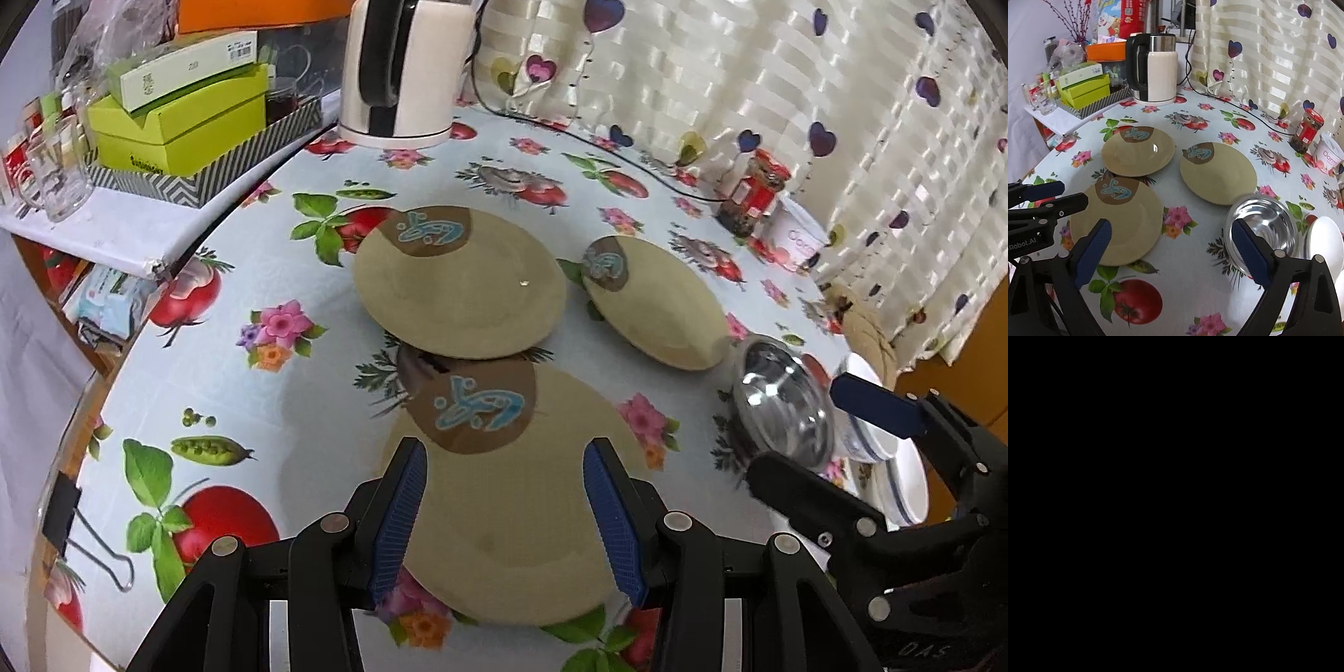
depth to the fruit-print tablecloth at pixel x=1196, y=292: 16 centimeters
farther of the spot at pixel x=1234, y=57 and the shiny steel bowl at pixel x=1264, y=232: the spot at pixel x=1234, y=57
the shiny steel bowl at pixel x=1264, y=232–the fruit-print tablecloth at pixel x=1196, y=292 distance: 14 centimeters
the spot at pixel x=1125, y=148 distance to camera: 32 centimeters
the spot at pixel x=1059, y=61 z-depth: 53 centimeters
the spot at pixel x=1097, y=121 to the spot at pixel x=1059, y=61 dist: 61 centimeters
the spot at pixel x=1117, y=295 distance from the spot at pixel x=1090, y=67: 57 centimeters
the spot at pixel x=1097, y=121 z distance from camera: 40 centimeters
